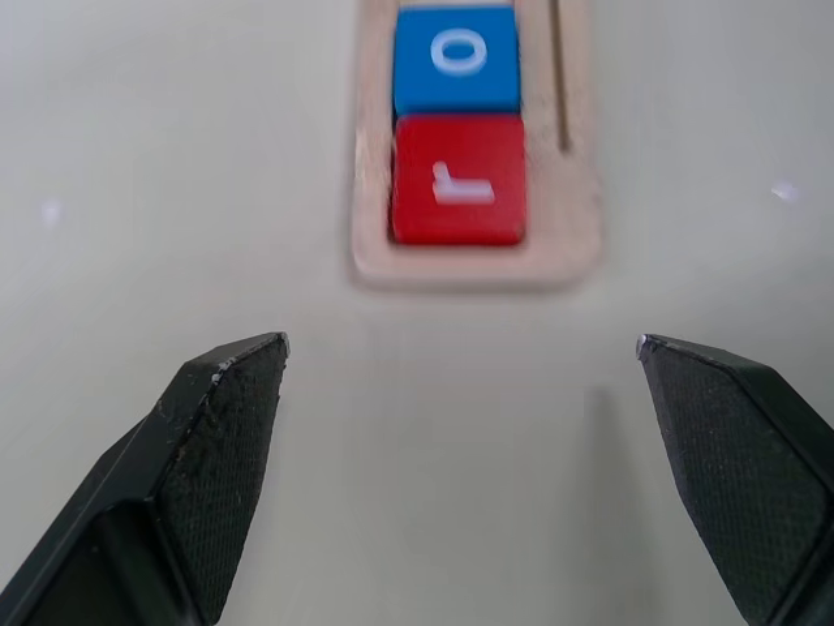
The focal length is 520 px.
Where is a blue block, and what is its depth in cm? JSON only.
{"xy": [456, 55], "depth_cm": 13.0}
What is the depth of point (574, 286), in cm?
12.1
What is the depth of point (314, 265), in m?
0.126
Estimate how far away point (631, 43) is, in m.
0.139
